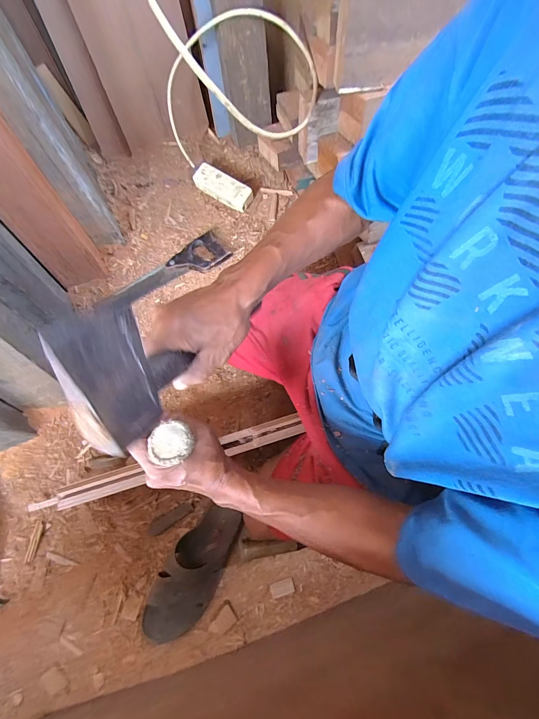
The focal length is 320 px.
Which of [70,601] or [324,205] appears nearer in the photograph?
[324,205]

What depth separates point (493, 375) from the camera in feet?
0.756

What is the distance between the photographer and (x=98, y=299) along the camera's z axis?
788 mm

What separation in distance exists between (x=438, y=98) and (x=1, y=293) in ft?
2.293

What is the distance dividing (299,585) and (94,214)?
910 millimetres

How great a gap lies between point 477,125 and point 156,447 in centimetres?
38.7

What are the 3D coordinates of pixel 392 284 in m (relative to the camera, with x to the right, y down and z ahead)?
(0.132, -0.080, 0.343)

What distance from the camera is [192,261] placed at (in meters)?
0.787

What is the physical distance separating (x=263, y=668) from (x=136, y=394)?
0.519 metres

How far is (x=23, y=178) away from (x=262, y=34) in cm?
58.3

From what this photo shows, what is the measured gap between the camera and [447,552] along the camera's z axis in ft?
0.883

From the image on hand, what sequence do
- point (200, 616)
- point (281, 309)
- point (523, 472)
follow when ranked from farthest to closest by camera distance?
point (200, 616) → point (281, 309) → point (523, 472)

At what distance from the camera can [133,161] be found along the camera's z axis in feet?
2.842

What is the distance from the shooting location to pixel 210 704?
1.573 feet

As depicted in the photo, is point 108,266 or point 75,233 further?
point 108,266

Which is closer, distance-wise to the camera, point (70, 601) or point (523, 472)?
point (523, 472)

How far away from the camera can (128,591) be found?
2.226 feet

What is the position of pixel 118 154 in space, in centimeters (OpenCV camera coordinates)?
(-40.5, -54.9, 86.0)

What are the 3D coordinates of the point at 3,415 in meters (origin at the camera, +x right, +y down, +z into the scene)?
(-0.538, 0.113, 0.650)

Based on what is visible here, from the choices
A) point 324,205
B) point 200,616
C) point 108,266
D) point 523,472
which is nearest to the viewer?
point 523,472

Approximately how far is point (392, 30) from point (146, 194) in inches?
24.96

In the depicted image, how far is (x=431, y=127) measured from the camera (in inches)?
10.06

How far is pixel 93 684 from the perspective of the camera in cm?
63.3
